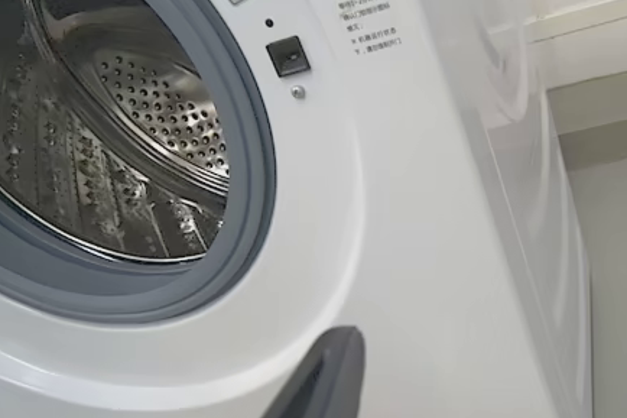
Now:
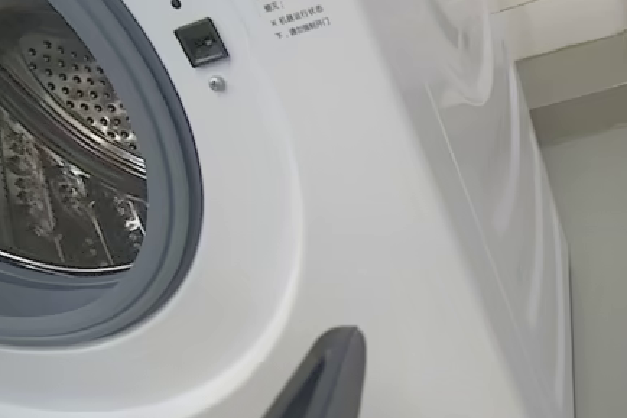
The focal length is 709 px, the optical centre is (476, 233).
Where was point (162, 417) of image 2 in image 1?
[219, 394]
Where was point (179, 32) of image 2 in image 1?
[270, 47]
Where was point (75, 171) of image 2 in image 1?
[137, 175]
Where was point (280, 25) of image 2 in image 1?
[359, 43]
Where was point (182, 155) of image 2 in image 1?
[262, 155]
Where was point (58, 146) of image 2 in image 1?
[122, 152]
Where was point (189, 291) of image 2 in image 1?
[254, 278]
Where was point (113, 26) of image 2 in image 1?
[213, 40]
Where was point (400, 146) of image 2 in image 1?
[454, 151]
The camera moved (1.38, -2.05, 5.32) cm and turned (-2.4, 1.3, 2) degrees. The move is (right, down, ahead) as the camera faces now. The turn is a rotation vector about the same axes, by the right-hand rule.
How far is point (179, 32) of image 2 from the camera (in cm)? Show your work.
Same point in image 1: (270, 47)
Lens distortion: small
Corrected for the turn = (270, 47) rotated by (2.4, -1.3, -2) degrees = (243, 21)
Parallax in x = 243 − 179 = 64 px
Pixels from centre = 243 − 476 = -233 px
Depth = (focal length × move right − pixels from centre × move ahead) / parallax = (709 × 1.38 − (-233) × 5.32) / 64 = (978.42 − (-1239.56)) / 64 = 2217.98 / 64 = 34.7 cm
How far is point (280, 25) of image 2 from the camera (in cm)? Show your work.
Same point in image 1: (359, 43)
Lens distortion: small
Corrected for the turn = (359, 43) rotated by (2.4, -1.3, -2) degrees = (334, 15)
Parallax in x = 334 − 280 = 54 px
Pixels from centre = 334 − 476 = -142 px
Depth = (focal length × move right − pixels from centre × move ahead) / parallax = (709 × 1.38 − (-142) × 5.32) / 54 = (978.42 − (-755.44)) / 54 = 1733.86 / 54 = 32.1 cm
